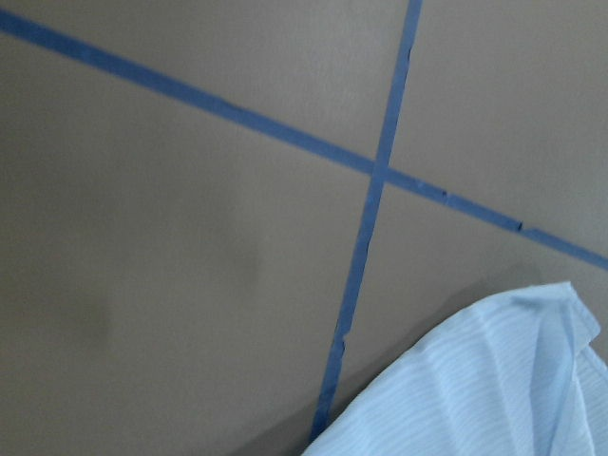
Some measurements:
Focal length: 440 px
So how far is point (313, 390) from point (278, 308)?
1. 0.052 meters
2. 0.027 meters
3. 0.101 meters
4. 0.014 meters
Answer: 1
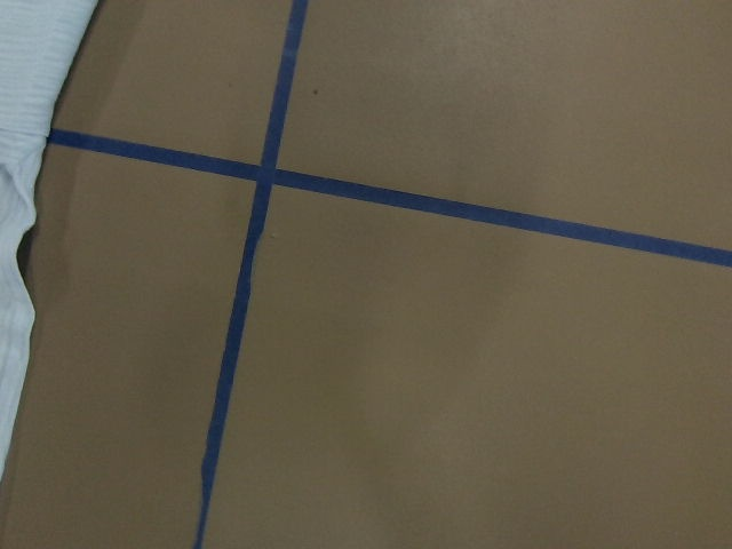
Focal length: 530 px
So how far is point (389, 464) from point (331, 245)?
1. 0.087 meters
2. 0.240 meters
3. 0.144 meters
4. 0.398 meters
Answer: 3
